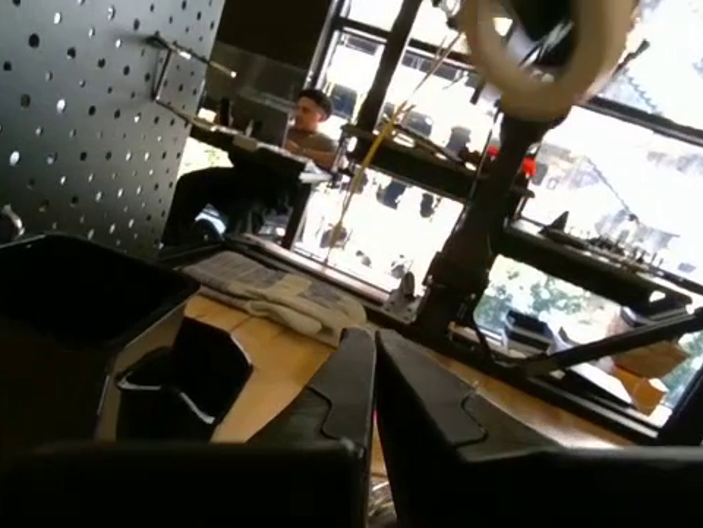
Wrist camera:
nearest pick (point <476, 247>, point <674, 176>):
Point <476, 247>
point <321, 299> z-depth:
66.5 cm
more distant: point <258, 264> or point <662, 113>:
Point <662, 113>
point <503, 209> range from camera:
73.8 cm
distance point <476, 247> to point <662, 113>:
294.6 cm
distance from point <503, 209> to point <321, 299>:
31.1 cm
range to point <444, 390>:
7.5 cm
